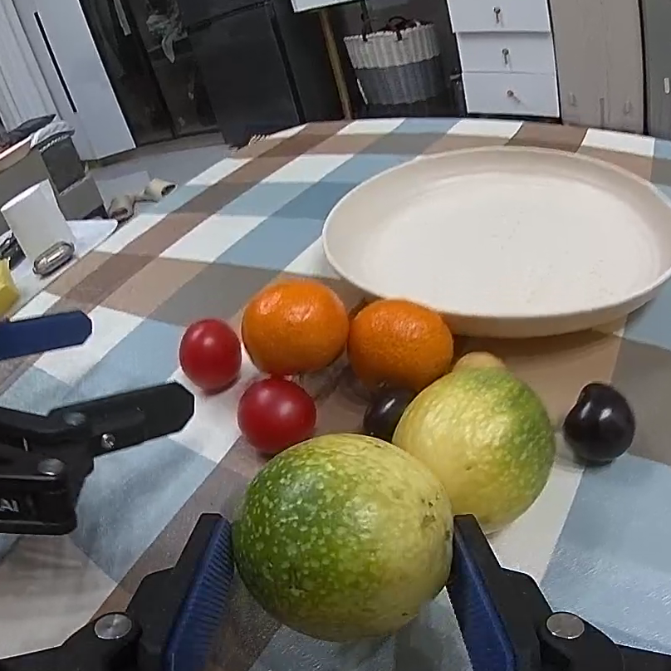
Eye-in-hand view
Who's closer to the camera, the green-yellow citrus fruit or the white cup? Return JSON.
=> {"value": "green-yellow citrus fruit"}
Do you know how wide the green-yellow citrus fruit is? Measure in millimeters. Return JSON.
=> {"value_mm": 49}
